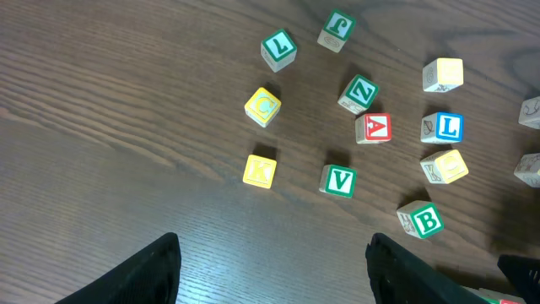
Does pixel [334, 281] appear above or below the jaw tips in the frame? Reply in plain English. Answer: In the frame, pixel [334, 281] is below the jaw tips.
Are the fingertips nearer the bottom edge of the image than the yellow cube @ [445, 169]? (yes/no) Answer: Yes.
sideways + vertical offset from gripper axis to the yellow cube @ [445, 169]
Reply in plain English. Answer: To center the yellow cube @ [445, 169] on the tool axis, the gripper moves 18.9 cm right and 7.5 cm down.
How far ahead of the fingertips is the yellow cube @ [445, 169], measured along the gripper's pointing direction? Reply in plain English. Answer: The axial distance from the jaws to the yellow cube @ [445, 169] is 18.8 cm.
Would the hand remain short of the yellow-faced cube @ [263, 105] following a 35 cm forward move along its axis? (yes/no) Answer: no
